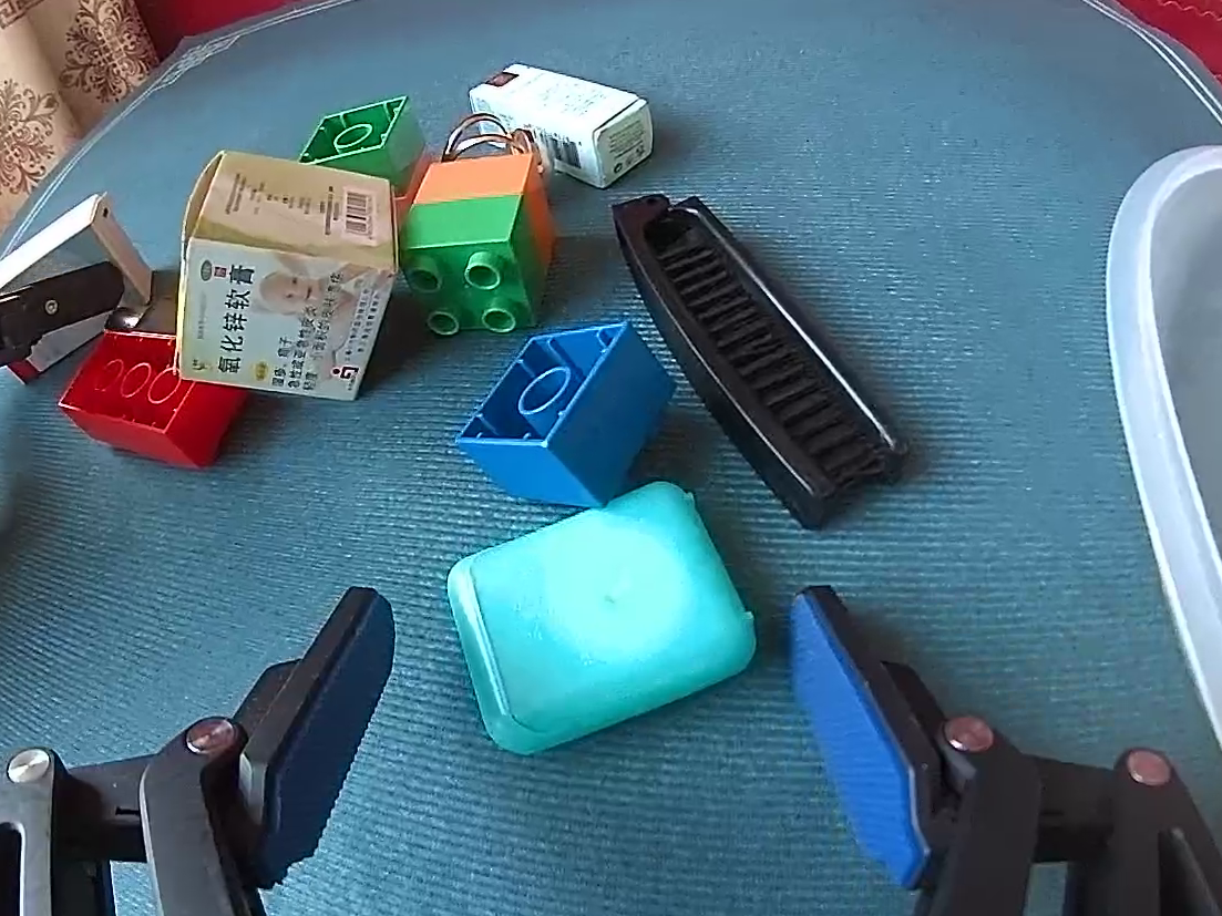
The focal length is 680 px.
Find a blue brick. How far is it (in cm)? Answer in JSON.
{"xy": [560, 430], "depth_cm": 11.7}
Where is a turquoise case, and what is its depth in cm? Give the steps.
Location: (591, 620)
Endpoints: (469, 669), (723, 567)
Apparent span = sqrt((723 - 469)**2 + (669 - 567)**2) = 274 px
True span ~ 4.7 cm
Distance from the camera = focal length * true span / apparent span = 680 * 4.7 / 274 = 11.7 cm
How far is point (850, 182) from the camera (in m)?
0.193
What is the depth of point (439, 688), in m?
0.125
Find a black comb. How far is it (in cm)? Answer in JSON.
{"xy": [745, 350], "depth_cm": 14.6}
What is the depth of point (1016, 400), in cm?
13.7
